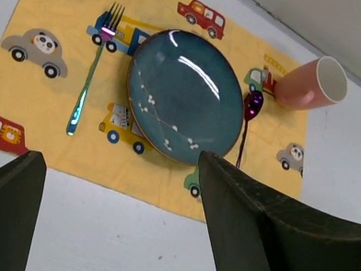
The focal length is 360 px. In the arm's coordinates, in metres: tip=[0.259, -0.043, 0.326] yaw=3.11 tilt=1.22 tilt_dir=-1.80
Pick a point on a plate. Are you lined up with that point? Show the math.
Plate: pixel (185, 96)
Spot straight below the gripper: (3, 200)
Gap right in the image ≈ 0.258 m
Gap up in the image ≈ 0.165 m
Image right, in the arm's axes = (cos(yaw), sin(yaw)) = (cos(3.11), sin(3.11)) = (-1.000, 0.032)
Image up, in the arm's axes = (-sin(yaw), cos(yaw)) = (-0.032, -1.000)
Move = gap right × image right + gap up × image up = 0.258 × (-1.000, 0.032) + 0.165 × (-0.032, -1.000) = (-0.263, -0.157) m
New position = tip + move = (0.259, -0.043) + (-0.263, -0.157) = (-0.004, -0.200) m
Length of the move = √((-0.263)² + (-0.157)²) = 0.306 m
Lined up (within 0.02 m)? 0.306 ≥ 0.02, so no
